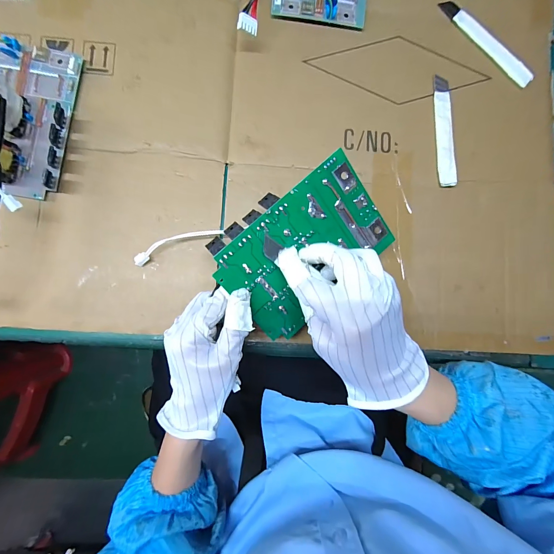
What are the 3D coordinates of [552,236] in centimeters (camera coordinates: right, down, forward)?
(32.9, -4.9, 35.5)

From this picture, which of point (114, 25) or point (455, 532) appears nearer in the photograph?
point (455, 532)

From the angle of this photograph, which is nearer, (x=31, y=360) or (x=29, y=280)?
(x=29, y=280)

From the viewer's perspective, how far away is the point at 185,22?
0.35m

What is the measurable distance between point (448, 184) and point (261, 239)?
0.24m

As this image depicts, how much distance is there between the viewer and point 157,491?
10.90 inches

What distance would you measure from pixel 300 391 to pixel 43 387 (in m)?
0.89

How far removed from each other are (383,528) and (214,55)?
49.7 centimetres

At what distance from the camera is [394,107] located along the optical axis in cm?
35.9

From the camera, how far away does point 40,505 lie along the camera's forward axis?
1071 millimetres

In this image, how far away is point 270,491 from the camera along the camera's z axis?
12.79 inches

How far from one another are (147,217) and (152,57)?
0.19 metres

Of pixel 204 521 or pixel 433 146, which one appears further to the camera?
pixel 433 146

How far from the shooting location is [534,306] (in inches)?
13.55

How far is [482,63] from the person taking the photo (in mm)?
372

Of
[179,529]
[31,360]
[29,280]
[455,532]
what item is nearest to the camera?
[455,532]

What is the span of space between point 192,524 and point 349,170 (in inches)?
14.07

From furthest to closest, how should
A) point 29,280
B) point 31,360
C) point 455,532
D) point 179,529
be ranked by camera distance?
1. point 31,360
2. point 29,280
3. point 179,529
4. point 455,532

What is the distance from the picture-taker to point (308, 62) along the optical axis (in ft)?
1.18

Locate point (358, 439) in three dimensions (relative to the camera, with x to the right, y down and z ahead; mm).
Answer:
(105, 211, 386)

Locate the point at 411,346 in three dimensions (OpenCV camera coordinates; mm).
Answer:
(119, 61, 263)

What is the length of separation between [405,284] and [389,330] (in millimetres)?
123

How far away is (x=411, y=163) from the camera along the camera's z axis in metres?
0.35
